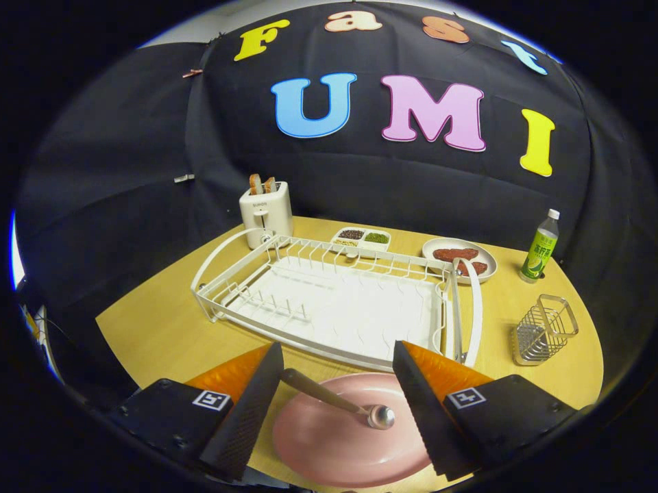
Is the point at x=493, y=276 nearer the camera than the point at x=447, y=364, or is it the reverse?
point at x=447, y=364
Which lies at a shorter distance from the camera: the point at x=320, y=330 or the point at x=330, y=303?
point at x=320, y=330
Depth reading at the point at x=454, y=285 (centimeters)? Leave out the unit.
30.7
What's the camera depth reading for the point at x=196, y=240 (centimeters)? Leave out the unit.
90.7
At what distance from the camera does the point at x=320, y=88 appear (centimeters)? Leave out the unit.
58.0
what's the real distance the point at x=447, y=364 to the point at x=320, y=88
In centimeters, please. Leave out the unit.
85.3
